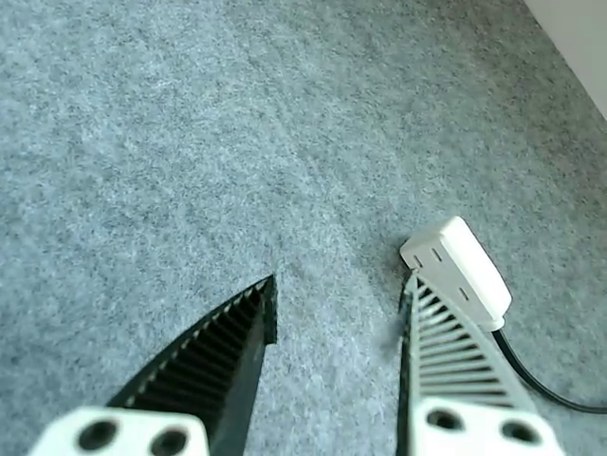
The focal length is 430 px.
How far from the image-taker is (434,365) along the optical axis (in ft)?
0.294

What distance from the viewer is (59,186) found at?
16.6cm

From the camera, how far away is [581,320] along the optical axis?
0.827 ft

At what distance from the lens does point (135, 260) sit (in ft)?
0.546

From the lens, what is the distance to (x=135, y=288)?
0.162 m

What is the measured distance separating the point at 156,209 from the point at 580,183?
295 mm

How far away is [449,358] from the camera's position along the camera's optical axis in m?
0.091

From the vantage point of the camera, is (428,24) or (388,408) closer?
(388,408)

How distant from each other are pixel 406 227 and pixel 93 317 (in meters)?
0.154

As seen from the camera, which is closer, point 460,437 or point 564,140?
point 460,437

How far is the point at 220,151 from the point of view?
0.661 feet

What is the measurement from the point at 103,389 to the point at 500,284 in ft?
0.562

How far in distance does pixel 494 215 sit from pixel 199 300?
18.5 cm

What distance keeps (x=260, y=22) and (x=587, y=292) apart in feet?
0.834

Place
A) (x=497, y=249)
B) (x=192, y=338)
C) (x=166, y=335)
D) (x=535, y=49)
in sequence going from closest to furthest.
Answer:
(x=192, y=338) < (x=166, y=335) < (x=497, y=249) < (x=535, y=49)

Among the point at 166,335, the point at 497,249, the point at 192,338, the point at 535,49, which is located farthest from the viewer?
the point at 535,49

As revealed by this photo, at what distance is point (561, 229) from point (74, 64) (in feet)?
0.959

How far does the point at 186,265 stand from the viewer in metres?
0.174

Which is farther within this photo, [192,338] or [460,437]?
[192,338]

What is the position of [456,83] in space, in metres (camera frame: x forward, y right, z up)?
(0.300, 0.106, 0.102)

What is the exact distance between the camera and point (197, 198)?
7.38 inches

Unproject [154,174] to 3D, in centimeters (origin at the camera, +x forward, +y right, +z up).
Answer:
(18.4, -6.4, 2.4)

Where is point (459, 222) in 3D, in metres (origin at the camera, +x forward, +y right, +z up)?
(0.203, 0.074, 0.003)
